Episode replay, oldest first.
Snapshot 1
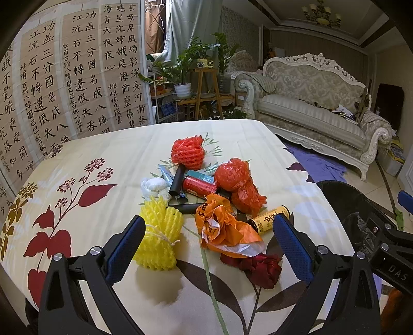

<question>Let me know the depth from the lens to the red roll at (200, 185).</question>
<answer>~9 inches</answer>
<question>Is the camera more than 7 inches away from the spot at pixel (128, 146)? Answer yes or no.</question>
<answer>yes</answer>
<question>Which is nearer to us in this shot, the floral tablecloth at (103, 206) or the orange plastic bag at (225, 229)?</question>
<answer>the orange plastic bag</answer>
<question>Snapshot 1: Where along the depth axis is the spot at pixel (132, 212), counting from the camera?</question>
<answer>~8 inches</answer>
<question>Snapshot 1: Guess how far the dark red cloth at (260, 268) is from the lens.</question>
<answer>~5 inches</answer>
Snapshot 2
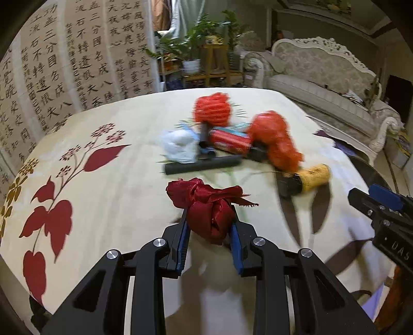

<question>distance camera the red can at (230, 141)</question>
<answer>~7 inches</answer>
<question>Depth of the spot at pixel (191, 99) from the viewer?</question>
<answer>~14 inches</answer>
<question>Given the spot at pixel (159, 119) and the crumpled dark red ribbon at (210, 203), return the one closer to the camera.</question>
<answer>the crumpled dark red ribbon at (210, 203)</answer>
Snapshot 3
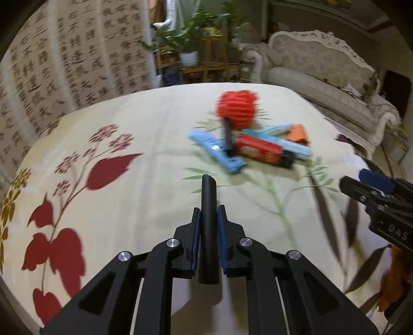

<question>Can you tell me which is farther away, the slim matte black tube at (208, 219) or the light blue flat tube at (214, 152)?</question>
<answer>the light blue flat tube</answer>
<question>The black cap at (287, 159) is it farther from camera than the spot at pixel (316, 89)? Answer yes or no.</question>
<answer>no</answer>
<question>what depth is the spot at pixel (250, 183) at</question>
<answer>~6 inches</answer>
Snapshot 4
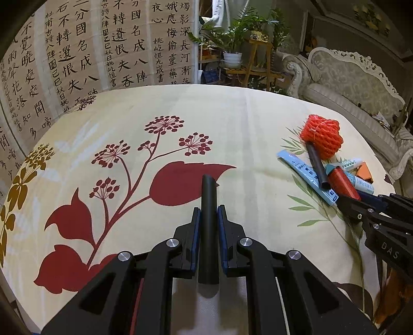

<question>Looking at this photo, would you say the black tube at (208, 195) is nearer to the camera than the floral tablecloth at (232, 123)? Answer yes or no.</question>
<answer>yes</answer>
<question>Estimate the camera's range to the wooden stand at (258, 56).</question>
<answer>~41 inches</answer>
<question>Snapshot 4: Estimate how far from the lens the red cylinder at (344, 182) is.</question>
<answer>~5 inches</answer>
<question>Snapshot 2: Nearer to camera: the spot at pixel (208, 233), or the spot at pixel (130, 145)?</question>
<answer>the spot at pixel (208, 233)</answer>
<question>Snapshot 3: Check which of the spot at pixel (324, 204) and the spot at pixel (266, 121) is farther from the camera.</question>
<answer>the spot at pixel (266, 121)</answer>
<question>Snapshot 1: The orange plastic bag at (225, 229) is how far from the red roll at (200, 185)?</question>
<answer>~4 inches</answer>
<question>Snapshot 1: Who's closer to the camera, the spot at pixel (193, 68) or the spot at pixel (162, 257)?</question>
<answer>the spot at pixel (162, 257)</answer>
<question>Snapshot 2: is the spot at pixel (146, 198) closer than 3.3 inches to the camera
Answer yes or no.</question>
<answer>no</answer>
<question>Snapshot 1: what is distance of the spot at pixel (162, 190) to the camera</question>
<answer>~8 inches</answer>
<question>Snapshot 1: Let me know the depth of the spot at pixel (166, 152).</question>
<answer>~13 inches</answer>
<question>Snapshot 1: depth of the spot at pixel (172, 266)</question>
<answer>~5 inches</answer>
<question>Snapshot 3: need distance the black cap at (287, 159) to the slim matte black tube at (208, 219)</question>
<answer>~4 inches</answer>
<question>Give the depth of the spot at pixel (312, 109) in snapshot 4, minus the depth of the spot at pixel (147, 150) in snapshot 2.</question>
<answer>3 inches</answer>
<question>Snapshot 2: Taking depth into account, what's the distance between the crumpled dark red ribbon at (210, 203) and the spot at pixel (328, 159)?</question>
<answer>~8 inches</answer>
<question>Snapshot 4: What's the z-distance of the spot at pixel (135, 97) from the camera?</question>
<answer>~12 inches</answer>
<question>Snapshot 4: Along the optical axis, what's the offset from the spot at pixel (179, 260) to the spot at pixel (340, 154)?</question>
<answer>~5 inches</answer>
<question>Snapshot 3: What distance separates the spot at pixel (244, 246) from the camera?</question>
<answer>~3 inches</answer>
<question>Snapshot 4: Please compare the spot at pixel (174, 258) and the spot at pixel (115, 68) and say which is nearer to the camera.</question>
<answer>the spot at pixel (174, 258)</answer>
